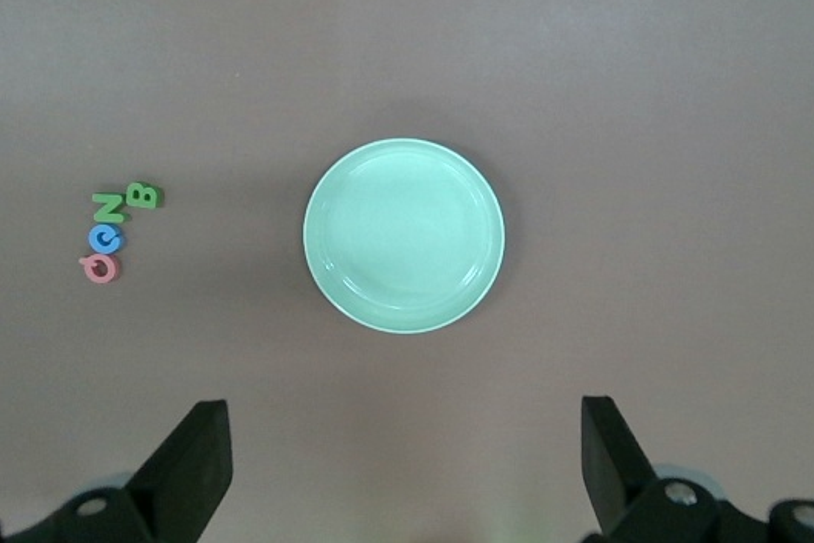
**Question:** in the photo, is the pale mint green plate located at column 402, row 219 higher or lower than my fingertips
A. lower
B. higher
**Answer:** B.

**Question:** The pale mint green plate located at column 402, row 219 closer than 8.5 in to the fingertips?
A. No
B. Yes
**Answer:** A.

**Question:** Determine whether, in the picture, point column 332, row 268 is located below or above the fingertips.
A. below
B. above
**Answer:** B.

